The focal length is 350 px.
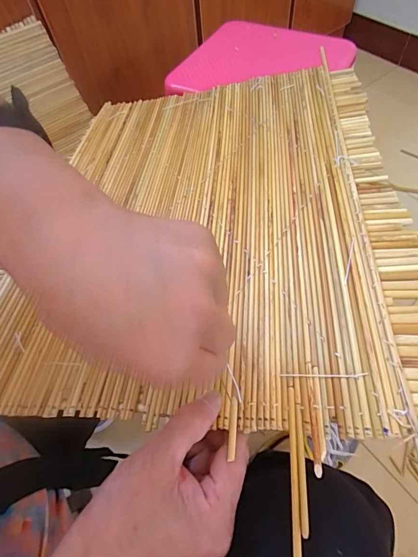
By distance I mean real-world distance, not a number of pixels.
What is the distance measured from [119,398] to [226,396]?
8.2cm

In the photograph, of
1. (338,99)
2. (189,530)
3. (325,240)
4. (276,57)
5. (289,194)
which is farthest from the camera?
(276,57)

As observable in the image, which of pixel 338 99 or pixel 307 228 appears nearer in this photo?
pixel 307 228

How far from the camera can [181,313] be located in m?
0.153

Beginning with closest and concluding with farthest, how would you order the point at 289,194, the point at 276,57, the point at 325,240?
the point at 325,240 → the point at 289,194 → the point at 276,57

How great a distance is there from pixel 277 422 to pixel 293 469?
0.026 metres

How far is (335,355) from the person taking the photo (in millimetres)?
250

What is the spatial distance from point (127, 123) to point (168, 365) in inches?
16.81

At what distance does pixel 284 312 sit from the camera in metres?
0.276

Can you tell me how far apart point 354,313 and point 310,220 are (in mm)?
98

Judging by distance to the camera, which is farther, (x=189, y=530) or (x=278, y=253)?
(x=278, y=253)

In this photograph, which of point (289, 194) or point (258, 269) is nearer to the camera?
point (258, 269)

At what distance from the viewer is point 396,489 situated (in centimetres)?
64.4

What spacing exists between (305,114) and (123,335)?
14.43 inches

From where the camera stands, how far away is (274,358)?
0.855ft

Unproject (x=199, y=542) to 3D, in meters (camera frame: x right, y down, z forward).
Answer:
(-0.004, 0.137, 0.215)

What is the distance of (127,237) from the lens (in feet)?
0.547

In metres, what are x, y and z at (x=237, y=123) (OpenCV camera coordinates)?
(0.038, -0.204, 0.417)

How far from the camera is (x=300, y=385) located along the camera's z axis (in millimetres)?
247

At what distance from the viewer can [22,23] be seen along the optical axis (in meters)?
0.584

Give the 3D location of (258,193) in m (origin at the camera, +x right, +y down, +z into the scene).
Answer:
(0.052, -0.093, 0.348)

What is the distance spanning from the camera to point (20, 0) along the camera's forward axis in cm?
56.3

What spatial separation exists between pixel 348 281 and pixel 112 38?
762 millimetres
